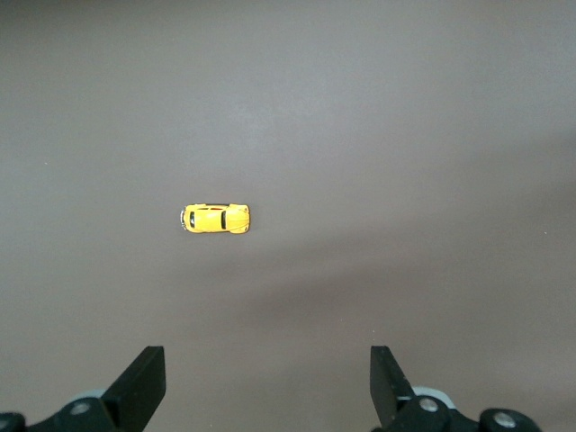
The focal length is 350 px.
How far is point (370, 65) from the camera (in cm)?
55.4
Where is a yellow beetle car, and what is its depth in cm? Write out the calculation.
Pixel: (199, 218)
Endpoints: (181, 218), (249, 218)
Size in pixels = 249 - 181 = 68 px
True size ≈ 11.0 cm
Distance from the camera = focal length · true size / size in pixels = 350 · 11.0 / 68 = 56.6 cm
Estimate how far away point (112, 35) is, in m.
0.54
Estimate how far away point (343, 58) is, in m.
0.55
